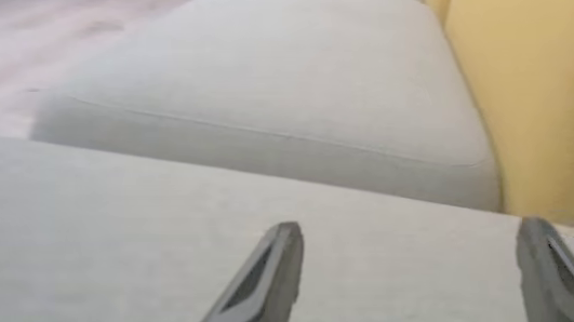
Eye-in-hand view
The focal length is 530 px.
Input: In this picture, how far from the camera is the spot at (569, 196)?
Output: 54.2 cm
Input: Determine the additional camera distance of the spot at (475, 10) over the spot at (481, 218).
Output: 69.5 cm
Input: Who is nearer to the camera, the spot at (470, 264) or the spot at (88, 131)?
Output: the spot at (470, 264)
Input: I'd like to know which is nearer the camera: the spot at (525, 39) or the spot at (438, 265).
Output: the spot at (438, 265)
